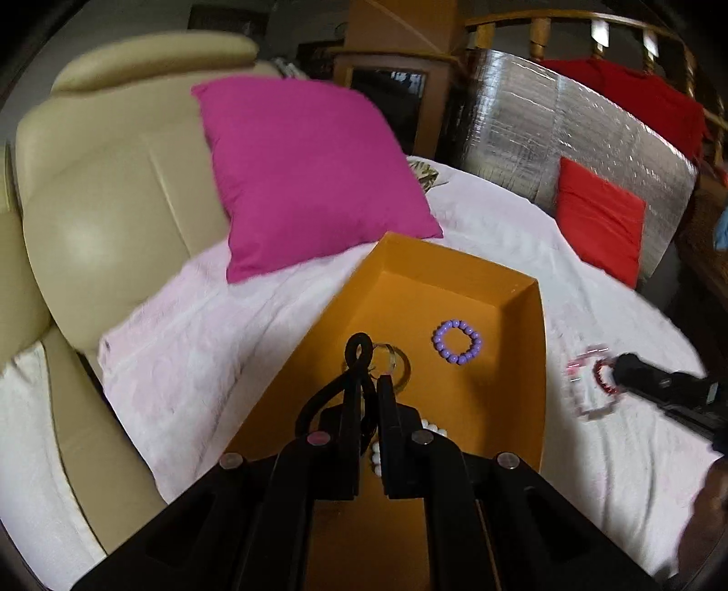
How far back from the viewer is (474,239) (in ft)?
1.831

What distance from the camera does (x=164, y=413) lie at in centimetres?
21.5

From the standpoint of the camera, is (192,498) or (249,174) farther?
(249,174)

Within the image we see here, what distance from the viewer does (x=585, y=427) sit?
0.717 feet

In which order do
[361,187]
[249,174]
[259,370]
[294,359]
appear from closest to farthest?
[294,359], [259,370], [249,174], [361,187]

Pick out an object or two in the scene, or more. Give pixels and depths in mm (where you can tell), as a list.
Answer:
- small ring (360,350)
- orange box (523,300): 302 mm
- purple bead bracelet (456,341)
- silver foil panel (546,114): 657 mm
- beige leather sofa (105,196)
- gold bangle (392,358)

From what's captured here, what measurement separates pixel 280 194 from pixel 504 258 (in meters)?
0.423

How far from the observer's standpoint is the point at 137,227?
0.271 metres

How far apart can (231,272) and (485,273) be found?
12.75 inches

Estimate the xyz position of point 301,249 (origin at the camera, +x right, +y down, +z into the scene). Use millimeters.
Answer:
(-82, -84, 363)

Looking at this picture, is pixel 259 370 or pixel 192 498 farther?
pixel 259 370

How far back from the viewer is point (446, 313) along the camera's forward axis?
324 millimetres

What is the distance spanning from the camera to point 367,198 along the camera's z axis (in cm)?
39.6

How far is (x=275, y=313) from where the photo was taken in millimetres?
301

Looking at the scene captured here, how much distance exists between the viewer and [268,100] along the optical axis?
1.053 feet

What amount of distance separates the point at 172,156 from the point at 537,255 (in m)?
0.711

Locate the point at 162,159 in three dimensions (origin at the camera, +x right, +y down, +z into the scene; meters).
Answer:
(-0.295, -0.224, 0.286)

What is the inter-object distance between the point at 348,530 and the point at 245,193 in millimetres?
375
